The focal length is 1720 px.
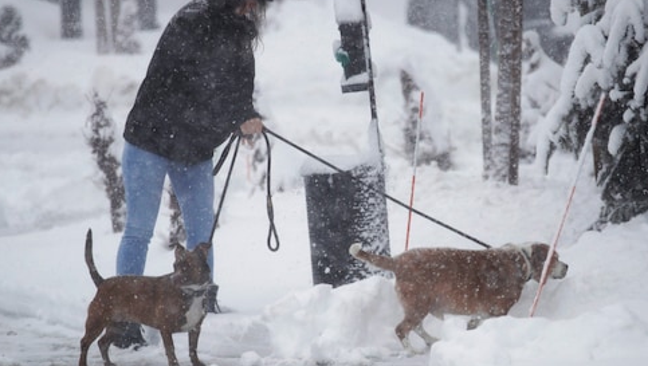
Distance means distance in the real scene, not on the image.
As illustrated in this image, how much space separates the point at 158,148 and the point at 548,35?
42.1m

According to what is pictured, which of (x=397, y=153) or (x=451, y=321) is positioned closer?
(x=451, y=321)

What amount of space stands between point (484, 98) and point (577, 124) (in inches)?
503

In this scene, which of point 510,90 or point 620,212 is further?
point 510,90

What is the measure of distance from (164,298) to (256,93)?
22.3 meters

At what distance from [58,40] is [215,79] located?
172 feet

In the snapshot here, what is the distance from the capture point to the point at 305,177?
41.0 ft

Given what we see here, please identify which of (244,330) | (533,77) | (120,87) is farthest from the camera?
(120,87)

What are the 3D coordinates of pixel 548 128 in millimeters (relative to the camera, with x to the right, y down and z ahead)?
(2092, -514, 16054)

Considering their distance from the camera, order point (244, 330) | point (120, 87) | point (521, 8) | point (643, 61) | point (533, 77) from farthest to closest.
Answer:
point (120, 87), point (533, 77), point (521, 8), point (643, 61), point (244, 330)

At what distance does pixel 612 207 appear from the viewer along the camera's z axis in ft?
50.6

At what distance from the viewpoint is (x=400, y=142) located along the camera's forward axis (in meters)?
41.7

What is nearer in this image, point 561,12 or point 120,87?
point 561,12

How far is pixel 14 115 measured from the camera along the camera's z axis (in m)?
57.7

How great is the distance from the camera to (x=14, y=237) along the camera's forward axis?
989 inches

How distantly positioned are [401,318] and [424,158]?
2393 cm

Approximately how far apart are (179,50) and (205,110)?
429 mm

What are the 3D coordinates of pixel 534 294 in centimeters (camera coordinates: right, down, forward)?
(134, 71, 1095)

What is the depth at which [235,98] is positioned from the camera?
10677mm

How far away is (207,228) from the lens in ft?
36.5

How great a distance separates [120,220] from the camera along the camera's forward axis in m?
24.8

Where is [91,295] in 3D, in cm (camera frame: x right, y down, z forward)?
(-186, 90, 1380)

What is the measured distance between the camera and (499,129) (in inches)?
908
